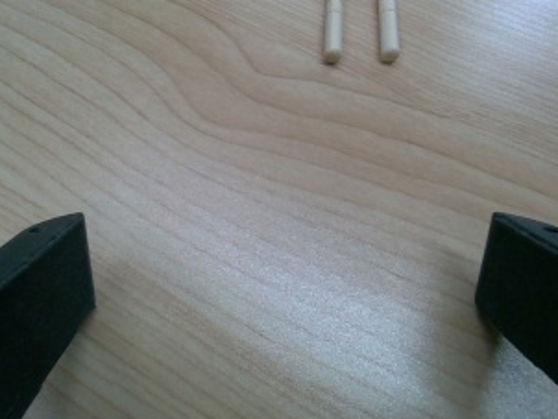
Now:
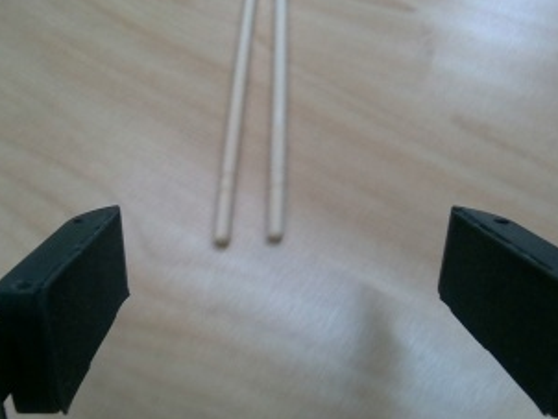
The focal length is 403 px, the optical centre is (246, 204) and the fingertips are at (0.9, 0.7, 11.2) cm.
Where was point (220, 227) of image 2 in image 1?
[331, 44]
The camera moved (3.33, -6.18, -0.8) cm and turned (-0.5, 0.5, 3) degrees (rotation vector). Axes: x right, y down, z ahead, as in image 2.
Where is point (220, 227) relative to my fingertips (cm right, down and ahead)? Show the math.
Match in image 1: (331, 44)
Lens distortion: small
Corrected for the turn = (331, 44) rotated by (0.5, -0.5, -3) degrees = (319, 36)
Parallax in y = 36 - 227 = -191 px
Pixels from centre = 36 - 204 = -168 px
Depth = (focal length * move down - pixels from centre * move ahead) / parallax = (403 * (-6.18) - (-168) * (-0.8)) / (-191) = (-2490.54 - 134.4) / (-191) = -2624.94 / (-191) = 13.7 cm
Right of the camera = (x - centre x) * depth / focal length = (220 - 246) * 13.7 / 403 = -0.9 cm
Down from the camera = (y - centre y) * depth / focal length = (227 - 204) * 13.7 / 403 = 0.8 cm
From the fingertips = (right, down, depth) - fingertips = (-0.9, 0.8, 13.7) - (0.9, 0.7, 11.2) = (-1.8, 0.1, 2.5) cm
Between the fingers? no
